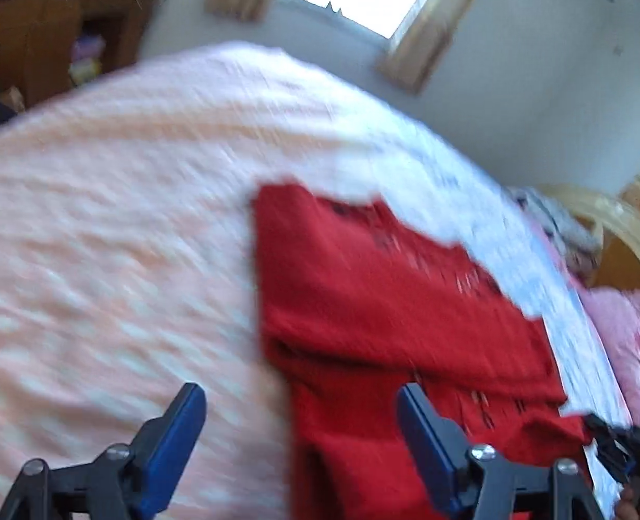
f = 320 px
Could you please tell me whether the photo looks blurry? Yes, it does.
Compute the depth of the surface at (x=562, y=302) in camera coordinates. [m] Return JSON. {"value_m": 0.658}
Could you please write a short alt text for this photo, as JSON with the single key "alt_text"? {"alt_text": "A slightly blurry view past gripper jaws of a red garment lying on a bed in a room."}
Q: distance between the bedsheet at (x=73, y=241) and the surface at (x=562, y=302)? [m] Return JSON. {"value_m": 0.938}
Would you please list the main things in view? Bed, bedsheet, red garment, gripper jaws, window, curtains, pink pillow
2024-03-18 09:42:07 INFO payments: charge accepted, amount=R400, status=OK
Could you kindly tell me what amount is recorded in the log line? The amount recorded in the log line is R400.
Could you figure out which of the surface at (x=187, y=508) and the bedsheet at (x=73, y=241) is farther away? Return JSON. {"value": "bedsheet at (x=73, y=241)"}
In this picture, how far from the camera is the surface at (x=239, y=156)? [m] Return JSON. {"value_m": 0.305}
